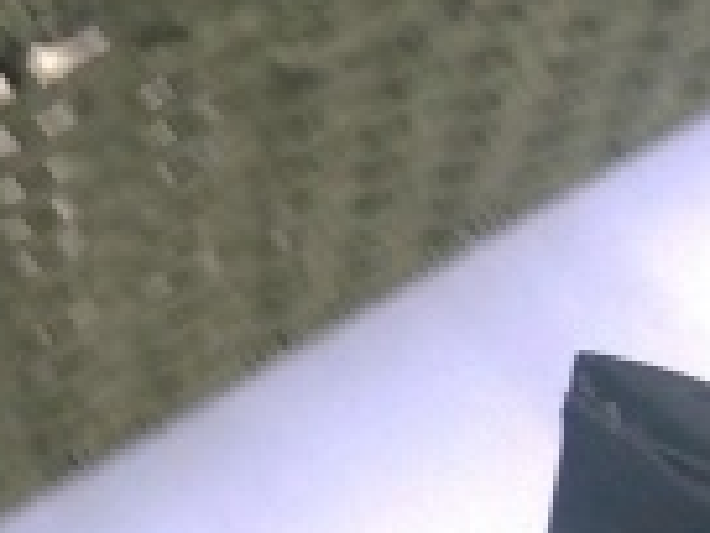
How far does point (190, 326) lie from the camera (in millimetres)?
222

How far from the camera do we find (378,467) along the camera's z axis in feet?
0.794

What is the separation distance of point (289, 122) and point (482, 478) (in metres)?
0.089

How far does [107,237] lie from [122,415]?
54 mm

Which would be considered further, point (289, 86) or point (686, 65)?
point (686, 65)

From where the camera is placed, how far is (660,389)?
0.097 meters

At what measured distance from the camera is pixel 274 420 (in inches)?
9.70

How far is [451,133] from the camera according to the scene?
0.794 ft

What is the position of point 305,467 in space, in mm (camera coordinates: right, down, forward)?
(-11, 42, 240)

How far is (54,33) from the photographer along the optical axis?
152 mm

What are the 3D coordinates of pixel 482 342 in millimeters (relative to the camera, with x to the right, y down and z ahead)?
(27, 17, 267)

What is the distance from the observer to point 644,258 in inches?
11.38

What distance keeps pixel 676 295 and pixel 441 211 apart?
6.1 centimetres

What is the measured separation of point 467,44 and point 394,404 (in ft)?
0.254

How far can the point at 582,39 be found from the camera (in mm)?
251

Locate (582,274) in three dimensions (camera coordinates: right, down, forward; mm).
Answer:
(50, 2, 284)

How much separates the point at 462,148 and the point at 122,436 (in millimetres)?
92

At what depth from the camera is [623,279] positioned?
0.933 ft

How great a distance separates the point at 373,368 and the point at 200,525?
55 mm
